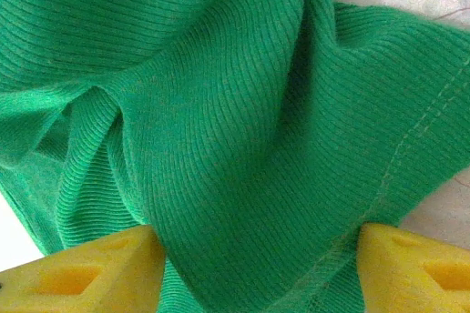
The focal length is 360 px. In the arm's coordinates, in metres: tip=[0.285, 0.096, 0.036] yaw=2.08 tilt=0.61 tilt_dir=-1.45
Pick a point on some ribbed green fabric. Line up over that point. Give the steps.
Ribbed green fabric: at (171, 77)
Going straight down, the gripper lands at: (259, 243)
Error right in the image ≈ -0.028 m
Error up in the image ≈ 0.042 m
Image right, in the arm's axes = (cos(yaw), sin(yaw)) = (cos(2.08), sin(2.08)) = (-0.487, 0.873)
Image up, in the arm's axes = (-sin(yaw), cos(yaw)) = (-0.873, -0.487)
Move = error right × image right + error up × image up = -0.028 × (-0.487, 0.873) + 0.042 × (-0.873, -0.487) = (-0.023, -0.045) m
Goal = tip + move = (0.285, 0.096) + (-0.023, -0.045) = (0.262, 0.051) m
Length of the move = √((-0.023)² + (-0.045)²) = 0.051 m
Lined up before the move (within 0.02 m)? 0.051 ≥ 0.02, so no
